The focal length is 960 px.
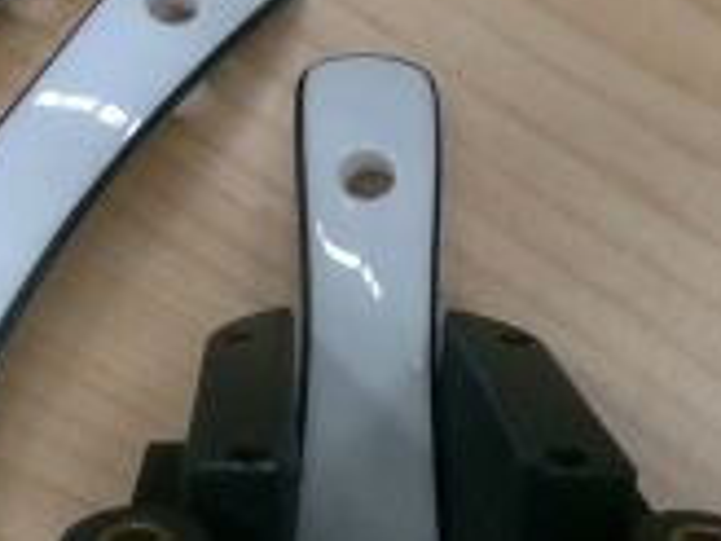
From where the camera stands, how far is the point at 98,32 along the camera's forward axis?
11.2 centimetres

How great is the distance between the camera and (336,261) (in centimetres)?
9.4

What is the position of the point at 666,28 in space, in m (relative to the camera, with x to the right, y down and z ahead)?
(0.040, -0.032, 0.134)

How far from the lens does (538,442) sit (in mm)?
77

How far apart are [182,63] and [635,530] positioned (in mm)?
72

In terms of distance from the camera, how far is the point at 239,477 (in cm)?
7.3

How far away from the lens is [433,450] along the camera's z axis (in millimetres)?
93

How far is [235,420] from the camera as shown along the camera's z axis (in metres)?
0.078

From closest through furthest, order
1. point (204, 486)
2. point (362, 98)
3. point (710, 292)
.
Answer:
point (204, 486) < point (362, 98) < point (710, 292)

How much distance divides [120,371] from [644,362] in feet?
0.209

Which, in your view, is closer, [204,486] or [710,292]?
[204,486]

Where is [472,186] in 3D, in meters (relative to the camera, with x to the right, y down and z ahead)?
(0.014, -0.010, 0.124)

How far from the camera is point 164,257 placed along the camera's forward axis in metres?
0.118

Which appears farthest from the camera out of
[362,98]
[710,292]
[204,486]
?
[710,292]

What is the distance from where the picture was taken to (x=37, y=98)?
108mm

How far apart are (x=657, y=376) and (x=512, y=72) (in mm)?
43

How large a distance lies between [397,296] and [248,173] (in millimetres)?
37

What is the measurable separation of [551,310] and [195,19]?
0.056 metres

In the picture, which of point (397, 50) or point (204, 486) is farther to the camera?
point (397, 50)

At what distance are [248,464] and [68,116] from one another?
0.176ft

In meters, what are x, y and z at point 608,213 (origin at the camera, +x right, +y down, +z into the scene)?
(0.031, -0.007, 0.125)

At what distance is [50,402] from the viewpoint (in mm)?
111
